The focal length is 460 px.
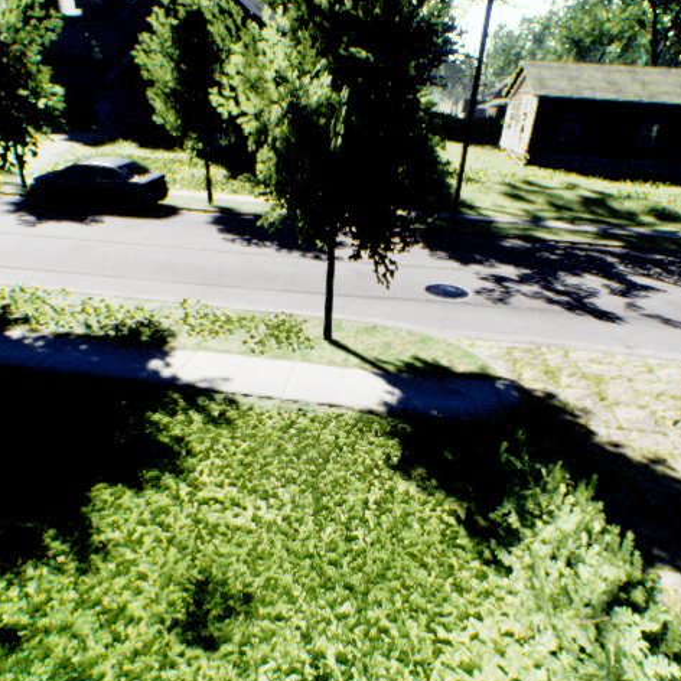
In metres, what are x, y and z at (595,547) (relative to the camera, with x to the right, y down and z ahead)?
(2.19, 1.78, 3.85)

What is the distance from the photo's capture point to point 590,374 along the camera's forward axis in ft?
26.8

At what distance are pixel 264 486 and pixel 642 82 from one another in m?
38.8

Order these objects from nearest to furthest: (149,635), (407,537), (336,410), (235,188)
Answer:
(149,635) < (407,537) < (336,410) < (235,188)

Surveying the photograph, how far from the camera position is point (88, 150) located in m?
28.3

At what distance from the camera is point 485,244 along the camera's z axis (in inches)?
637

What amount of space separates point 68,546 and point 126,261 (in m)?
9.77

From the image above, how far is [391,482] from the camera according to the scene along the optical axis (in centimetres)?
531

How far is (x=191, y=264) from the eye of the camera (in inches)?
493

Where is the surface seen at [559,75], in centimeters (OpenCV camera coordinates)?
(1498, -1805, 3259)

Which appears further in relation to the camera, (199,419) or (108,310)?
(108,310)

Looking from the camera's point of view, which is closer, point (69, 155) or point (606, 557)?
point (606, 557)

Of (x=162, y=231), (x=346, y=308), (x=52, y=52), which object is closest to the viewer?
(x=346, y=308)

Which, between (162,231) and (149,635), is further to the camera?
(162,231)

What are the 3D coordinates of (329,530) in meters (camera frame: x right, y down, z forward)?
(-0.11, 1.92, 4.55)

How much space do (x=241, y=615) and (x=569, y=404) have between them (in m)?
5.92

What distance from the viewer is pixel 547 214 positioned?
21.4m

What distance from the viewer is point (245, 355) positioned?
8013 millimetres

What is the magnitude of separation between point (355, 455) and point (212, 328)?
4381mm

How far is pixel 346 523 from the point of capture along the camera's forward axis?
4602mm

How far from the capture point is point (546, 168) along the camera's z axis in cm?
3388

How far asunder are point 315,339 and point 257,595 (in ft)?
17.7

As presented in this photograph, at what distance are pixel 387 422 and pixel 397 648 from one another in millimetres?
3371
